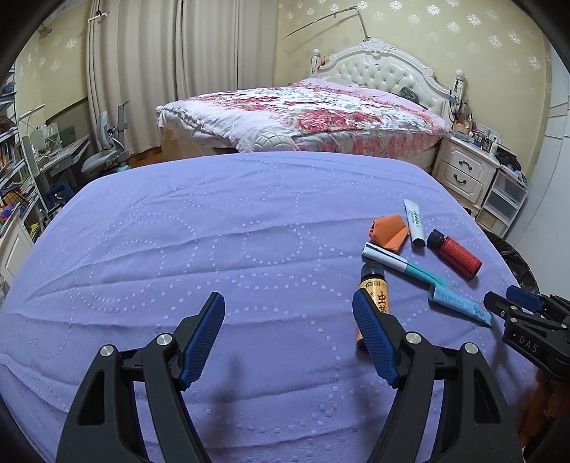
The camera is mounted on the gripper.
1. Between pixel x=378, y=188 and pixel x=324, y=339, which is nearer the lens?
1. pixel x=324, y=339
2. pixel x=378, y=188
1.
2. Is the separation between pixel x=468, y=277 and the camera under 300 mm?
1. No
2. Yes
2.
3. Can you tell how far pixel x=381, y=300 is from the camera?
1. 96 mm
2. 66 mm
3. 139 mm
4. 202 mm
3.
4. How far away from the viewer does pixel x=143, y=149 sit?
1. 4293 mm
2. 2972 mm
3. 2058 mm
3.
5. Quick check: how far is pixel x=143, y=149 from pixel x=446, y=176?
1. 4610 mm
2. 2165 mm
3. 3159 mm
3.
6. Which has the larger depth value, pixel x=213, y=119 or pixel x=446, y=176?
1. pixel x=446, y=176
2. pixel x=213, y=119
1.
